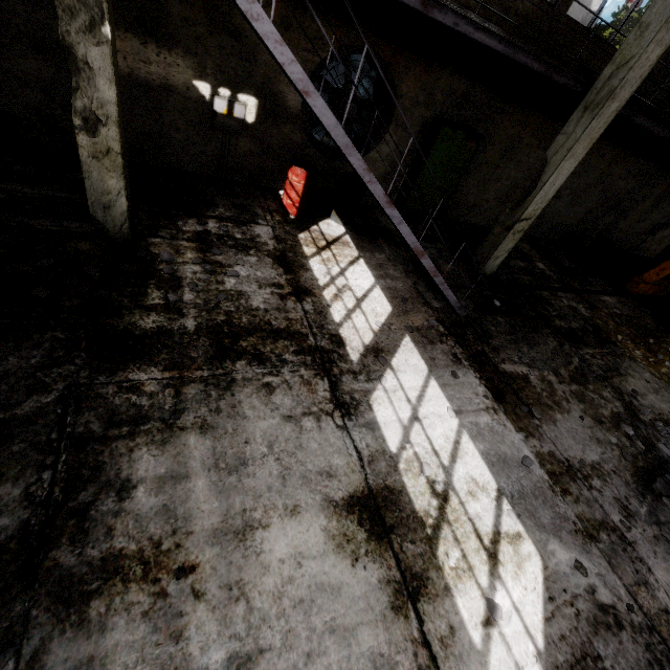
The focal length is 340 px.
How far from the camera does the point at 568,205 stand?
1206cm

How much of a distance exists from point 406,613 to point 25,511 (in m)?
3.29

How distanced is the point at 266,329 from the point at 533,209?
21.3 ft

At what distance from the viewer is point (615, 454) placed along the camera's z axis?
540 centimetres

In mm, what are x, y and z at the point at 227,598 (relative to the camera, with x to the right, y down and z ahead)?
(-857, 2103, 2676)

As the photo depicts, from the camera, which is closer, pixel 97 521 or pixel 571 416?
pixel 97 521

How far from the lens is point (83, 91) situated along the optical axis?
151 inches

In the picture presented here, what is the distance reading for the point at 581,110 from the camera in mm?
6316

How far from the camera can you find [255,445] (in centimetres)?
362

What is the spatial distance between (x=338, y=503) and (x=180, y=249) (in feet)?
14.8

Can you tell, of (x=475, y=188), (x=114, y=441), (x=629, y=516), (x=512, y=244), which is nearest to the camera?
(x=114, y=441)

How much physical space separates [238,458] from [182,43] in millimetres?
7070

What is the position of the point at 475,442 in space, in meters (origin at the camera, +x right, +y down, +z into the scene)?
(1.95, 1.49, 4.64)

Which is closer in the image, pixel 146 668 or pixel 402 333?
pixel 146 668

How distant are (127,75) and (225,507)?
7384 mm

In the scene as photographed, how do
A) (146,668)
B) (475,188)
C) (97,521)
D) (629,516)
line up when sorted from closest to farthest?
(146,668)
(97,521)
(629,516)
(475,188)

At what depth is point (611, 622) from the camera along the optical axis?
11.5 feet

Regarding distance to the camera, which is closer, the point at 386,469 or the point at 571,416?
the point at 386,469

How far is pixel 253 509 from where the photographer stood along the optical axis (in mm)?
3180

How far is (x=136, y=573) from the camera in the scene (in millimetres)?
2607

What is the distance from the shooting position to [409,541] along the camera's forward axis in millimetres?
3432

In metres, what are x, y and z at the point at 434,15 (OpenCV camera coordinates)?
(1.42, -4.55, 4.76)

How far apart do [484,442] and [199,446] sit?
12.2 feet
